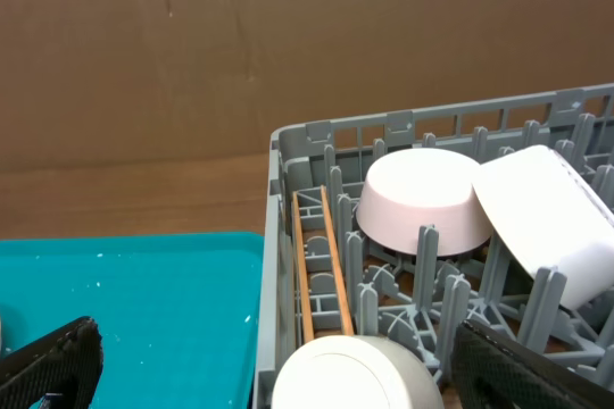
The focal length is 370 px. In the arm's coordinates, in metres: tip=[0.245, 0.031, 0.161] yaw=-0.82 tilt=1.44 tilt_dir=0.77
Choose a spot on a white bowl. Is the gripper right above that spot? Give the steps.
White bowl: at (559, 231)
Where the gripper would land: below the picture
Error right in the picture ≈ 0.160 m
Error up in the picture ≈ 0.114 m
Picture right, in the arm's axes = (cos(yaw), sin(yaw)) = (cos(-0.82), sin(-0.82)) = (0.682, -0.731)
Picture up, in the arm's axes = (-sin(yaw), cos(yaw)) = (0.731, 0.682)
Move = error right * picture right + error up * picture up = 0.160 * (0.682, -0.731) + 0.114 * (0.731, 0.682) = (0.192, -0.039) m
New position = tip + move = (0.245, 0.031) + (0.192, -0.039) = (0.437, -0.008) m
Distance to move = sqrt(0.192^2 + (-0.039)^2) = 0.196 m
Lined up (within 0.02 m)? 0.196 >= 0.02, so no
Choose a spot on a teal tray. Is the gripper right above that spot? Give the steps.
Teal tray: at (166, 289)
Where the gripper would land: below the picture
Error right in the picture ≈ -0.134 m
Error up in the picture ≈ 0.206 m
Picture right, in the arm's axes = (cos(yaw), sin(yaw)) = (cos(-0.82), sin(-0.82)) = (0.682, -0.731)
Picture up, in the arm's axes = (-sin(yaw), cos(yaw)) = (0.731, 0.682)
Move = error right * picture right + error up * picture up = -0.134 * (0.682, -0.731) + 0.206 * (0.731, 0.682) = (0.059, 0.238) m
New position = tip + move = (0.245, 0.031) + (0.059, 0.238) = (0.304, 0.269) m
Distance to move = sqrt(0.059^2 + 0.238^2) = 0.245 m
Lined up (within 0.02 m)? 0.245 >= 0.02, so no
